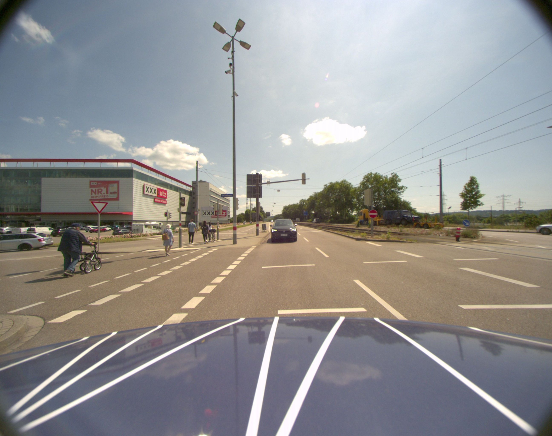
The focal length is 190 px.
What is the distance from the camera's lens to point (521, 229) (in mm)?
25208

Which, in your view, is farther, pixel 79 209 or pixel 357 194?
pixel 79 209

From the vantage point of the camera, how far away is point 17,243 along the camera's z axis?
1492 cm

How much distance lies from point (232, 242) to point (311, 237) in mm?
6996

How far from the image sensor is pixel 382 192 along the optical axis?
161 feet

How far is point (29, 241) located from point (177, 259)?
16.1 meters

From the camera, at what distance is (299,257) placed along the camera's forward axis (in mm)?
8494

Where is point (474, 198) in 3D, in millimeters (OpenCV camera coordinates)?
(31087, -3427, 30480)

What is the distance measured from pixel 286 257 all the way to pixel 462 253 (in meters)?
7.73

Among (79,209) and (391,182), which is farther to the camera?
(79,209)

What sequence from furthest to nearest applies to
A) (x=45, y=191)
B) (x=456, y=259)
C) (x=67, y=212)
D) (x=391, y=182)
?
1. (x=45, y=191)
2. (x=67, y=212)
3. (x=391, y=182)
4. (x=456, y=259)

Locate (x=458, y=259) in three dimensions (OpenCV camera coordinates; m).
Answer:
(6.76, 1.47, 7.21)

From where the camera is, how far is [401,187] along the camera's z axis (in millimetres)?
49685

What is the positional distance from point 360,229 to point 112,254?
28241mm

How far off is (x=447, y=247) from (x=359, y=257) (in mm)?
5952

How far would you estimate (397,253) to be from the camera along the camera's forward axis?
8745mm

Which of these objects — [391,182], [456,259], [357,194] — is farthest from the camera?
[357,194]

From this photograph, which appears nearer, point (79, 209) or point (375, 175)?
point (375, 175)

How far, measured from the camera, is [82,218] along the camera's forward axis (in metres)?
77.4

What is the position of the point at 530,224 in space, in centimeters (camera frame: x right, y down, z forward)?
(3290, 50, 2516)

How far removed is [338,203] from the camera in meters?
71.1

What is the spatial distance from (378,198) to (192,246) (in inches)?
1932

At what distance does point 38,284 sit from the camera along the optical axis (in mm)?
5817
